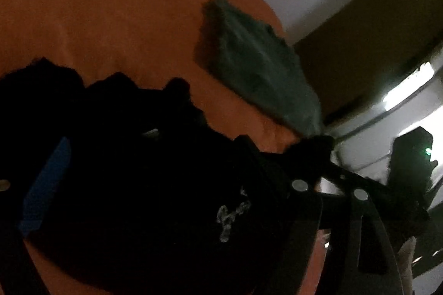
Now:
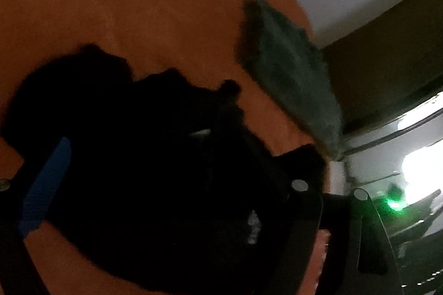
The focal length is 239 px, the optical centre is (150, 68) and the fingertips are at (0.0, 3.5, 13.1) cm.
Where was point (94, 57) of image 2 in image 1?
[45, 69]
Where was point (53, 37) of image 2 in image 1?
[11, 53]
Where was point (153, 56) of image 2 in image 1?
[110, 63]
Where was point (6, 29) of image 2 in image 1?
out of view
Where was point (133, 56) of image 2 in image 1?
[90, 65]
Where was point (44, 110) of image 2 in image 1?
[4, 122]
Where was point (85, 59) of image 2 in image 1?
[36, 72]
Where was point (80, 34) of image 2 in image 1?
[37, 48]
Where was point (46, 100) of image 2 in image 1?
[5, 112]
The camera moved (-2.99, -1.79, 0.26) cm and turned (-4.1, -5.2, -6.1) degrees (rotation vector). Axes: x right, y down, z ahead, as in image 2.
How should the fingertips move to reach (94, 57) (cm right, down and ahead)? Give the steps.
Same point in image 1: (45, 69)
Lens distortion: too large to triangulate
Depth ≈ 30.9 cm
Right of the camera = (x − centre x) × depth / focal length = (94 − 150) × 30.9 / 239 = -7.2 cm
Down from the camera = (y − centre y) × depth / focal length = (57 − 68) × 30.9 / 239 = -1.4 cm
Offset = (right, down, depth) − fingertips = (-7.2, -1.4, 30.9) − (0.0, 3.5, 13.1) = (-7.2, -4.9, 17.8) cm
Would the fingertips close on that exact spot? no
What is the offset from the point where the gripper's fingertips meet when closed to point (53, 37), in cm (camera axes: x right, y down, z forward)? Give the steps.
Same point in image 1: (11, 53)
Lens distortion: too large to triangulate
Depth ≈ 28.7 cm
Right of the camera ≈ -12.4 cm
Down from the camera ≈ -4.0 cm
Offset = (right, down, depth) − fingertips = (-12.4, -4.0, 28.7) − (0.0, 3.5, 13.1) = (-12.4, -7.5, 15.6) cm
Would the fingertips close on that exact spot? no
